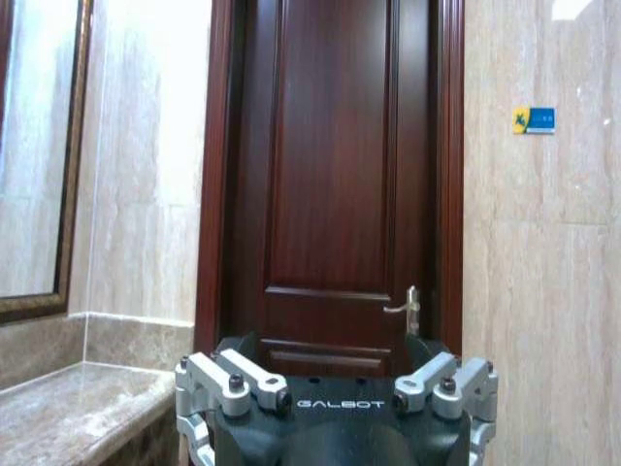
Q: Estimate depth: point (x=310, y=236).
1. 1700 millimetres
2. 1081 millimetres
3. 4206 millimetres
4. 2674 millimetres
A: 2
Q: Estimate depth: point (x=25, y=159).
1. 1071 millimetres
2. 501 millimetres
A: 1
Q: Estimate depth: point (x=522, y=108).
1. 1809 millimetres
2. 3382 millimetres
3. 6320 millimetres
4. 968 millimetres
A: 4
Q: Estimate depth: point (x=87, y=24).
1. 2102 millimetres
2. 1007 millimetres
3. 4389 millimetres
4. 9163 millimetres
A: 2
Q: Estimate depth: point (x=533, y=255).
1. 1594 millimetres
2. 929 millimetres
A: 2
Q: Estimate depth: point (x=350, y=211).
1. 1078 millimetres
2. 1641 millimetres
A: 1
